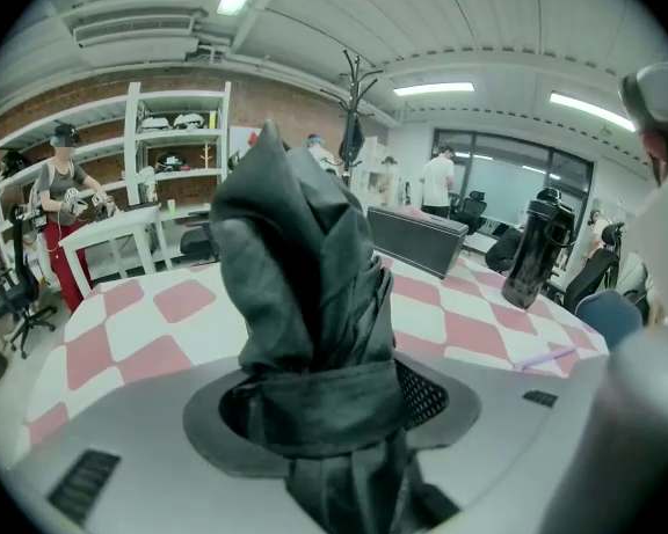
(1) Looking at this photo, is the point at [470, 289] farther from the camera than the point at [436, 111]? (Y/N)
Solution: N
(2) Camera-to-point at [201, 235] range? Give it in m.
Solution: about 1.29 metres
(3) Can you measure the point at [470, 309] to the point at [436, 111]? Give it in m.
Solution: about 4.87 metres
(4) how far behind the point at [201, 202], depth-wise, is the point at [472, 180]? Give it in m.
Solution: about 1.11 metres
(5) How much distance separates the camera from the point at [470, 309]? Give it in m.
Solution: about 0.23 metres
